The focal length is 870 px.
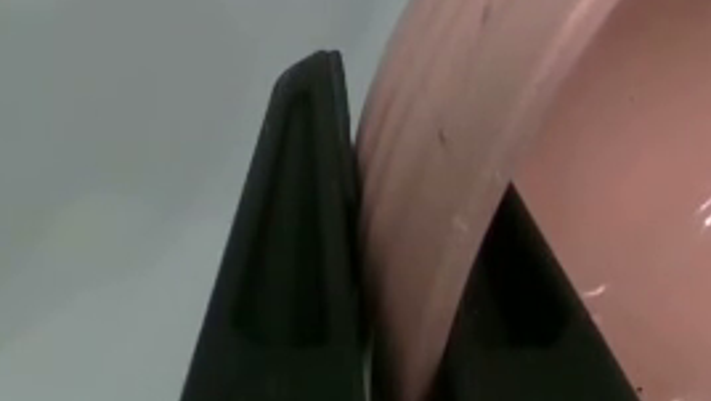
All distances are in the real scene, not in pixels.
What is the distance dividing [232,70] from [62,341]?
0.083 m

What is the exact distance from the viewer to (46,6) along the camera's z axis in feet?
0.506

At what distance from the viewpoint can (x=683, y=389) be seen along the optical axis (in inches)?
6.34

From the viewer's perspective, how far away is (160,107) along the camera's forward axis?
197 mm

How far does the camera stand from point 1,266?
19.0 centimetres

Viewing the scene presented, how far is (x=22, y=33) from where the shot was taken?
0.505 feet

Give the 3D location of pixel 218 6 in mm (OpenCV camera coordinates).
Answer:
(-30, -43, 191)

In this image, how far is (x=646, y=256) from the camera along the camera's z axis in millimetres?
154

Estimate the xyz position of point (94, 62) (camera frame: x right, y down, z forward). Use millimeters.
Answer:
(-53, -28, 173)

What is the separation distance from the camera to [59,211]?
0.633ft

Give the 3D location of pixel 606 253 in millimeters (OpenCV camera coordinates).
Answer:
(42, 9, 151)

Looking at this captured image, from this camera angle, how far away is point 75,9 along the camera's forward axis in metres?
0.160

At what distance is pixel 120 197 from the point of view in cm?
20.6
